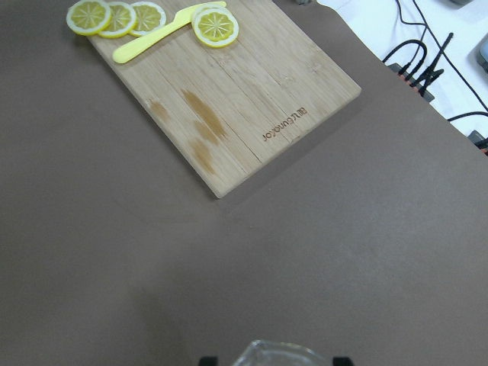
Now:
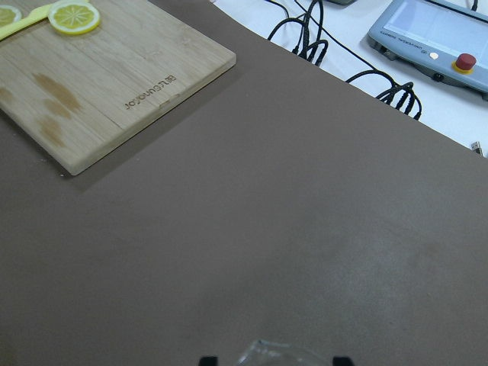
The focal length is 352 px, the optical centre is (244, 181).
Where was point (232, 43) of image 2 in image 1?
[356, 69]
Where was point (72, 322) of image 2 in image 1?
[223, 326]
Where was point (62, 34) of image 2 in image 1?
[205, 46]
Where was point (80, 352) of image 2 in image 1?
[230, 349]
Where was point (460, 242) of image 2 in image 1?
out of view
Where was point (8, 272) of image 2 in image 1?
[174, 277]
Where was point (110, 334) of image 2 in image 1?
[251, 339]
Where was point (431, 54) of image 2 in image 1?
out of view
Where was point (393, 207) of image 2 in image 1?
[477, 267]
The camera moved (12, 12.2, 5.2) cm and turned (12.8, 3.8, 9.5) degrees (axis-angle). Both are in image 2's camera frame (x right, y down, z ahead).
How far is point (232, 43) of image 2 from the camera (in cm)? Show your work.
Match in image 1: (356, 69)
Lens distortion: small
Corrected for the turn = (356, 69) rotated by (-12.8, -3.8, -9.5) degrees = (314, 138)
Parallax in y = 138 - 43 = 95 px
Pixels from centre = 138 - 181 = -43 px
Depth = (focal length × move down - pixels from centre × move ahead) / parallax = (352 × 12.2 - (-43) × 5.2) / 95 = (4294.4 - (-223.6)) / 95 = 4518 / 95 = 47.6 cm
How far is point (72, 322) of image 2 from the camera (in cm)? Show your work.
Match in image 1: (223, 326)
Lens distortion: small
Corrected for the turn = (223, 326) rotated by (-12.8, -3.8, -9.5) degrees = (230, 434)
Parallax in x = 230 - 72 = 158 px
Pixels from centre = 230 - 244 = -14 px
Depth = (focal length × move right - pixels from centre × move ahead) / parallax = (352 × 12 - (-14) × 5.2) / 158 = (4224 - (-72.8)) / 158 = 4296.8 / 158 = 27.2 cm
